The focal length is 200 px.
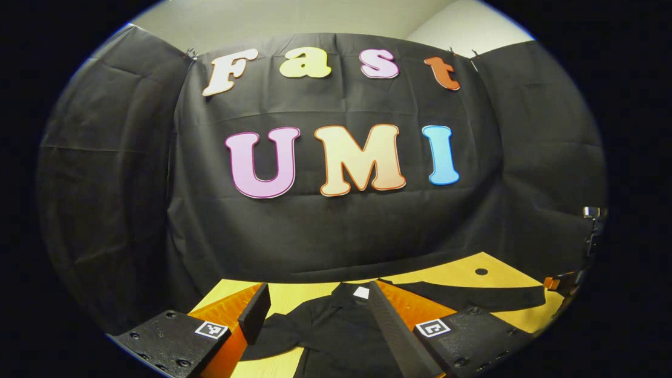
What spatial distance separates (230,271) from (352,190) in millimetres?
656

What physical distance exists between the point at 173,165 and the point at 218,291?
653mm

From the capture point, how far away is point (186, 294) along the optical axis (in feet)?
1.865

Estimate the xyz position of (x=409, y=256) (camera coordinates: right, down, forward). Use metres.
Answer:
(0.336, 0.337, 0.767)

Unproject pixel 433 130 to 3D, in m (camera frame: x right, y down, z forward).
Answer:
(0.431, -0.286, 0.725)

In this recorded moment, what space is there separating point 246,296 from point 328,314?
395 millimetres

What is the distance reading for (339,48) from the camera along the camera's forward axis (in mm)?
721

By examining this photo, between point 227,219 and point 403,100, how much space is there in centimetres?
94.9

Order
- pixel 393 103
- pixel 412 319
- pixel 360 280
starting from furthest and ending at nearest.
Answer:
pixel 393 103
pixel 360 280
pixel 412 319

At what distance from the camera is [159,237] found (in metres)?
0.534

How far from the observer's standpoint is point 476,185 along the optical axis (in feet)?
2.506

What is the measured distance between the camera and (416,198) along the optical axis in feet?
2.418

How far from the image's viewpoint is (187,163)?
2.145ft

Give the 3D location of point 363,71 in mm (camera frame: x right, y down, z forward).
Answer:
(143, -623, 737)

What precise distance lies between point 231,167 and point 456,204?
3.238ft

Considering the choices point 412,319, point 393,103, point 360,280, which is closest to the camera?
point 412,319

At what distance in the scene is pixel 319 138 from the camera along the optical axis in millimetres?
700

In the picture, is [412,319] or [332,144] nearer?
[412,319]

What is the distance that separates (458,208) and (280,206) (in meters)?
0.777

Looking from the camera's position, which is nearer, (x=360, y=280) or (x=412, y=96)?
(x=360, y=280)

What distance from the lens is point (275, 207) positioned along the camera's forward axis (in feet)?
2.248

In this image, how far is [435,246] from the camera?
2.505 feet
